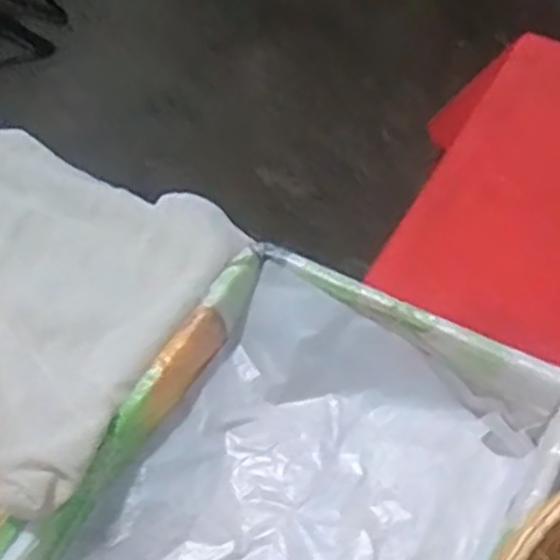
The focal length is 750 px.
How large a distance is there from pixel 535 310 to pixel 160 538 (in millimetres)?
652

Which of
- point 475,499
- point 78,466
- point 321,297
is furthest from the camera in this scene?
point 321,297

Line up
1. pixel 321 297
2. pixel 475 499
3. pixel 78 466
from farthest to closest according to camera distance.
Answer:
pixel 321 297
pixel 475 499
pixel 78 466

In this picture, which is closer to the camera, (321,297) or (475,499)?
(475,499)

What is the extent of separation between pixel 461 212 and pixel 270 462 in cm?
56.4

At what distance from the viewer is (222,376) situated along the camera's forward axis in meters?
0.888

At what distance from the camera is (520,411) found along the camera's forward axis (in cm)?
81.9

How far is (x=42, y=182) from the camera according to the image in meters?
0.973

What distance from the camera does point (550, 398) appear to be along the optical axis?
79.5 cm

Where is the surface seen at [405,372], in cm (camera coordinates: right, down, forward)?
(14.7, 11.0, 87.5)

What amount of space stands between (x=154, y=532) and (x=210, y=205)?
0.391 meters

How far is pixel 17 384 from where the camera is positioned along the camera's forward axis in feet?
2.589

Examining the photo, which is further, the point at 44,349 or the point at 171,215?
the point at 171,215

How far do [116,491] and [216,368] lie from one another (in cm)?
19.4

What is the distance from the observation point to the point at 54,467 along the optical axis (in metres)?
0.690

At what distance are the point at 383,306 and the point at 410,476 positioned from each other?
0.192 m

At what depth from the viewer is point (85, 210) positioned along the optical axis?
3.112 feet

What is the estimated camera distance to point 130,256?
2.953ft

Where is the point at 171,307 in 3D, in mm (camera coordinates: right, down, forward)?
(-122, 33, 855)

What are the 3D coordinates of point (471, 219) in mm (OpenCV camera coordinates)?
(298, -88, 1199)

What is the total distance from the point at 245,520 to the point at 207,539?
0.047 m

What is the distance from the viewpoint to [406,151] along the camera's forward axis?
2.554 metres

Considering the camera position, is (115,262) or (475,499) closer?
(475,499)
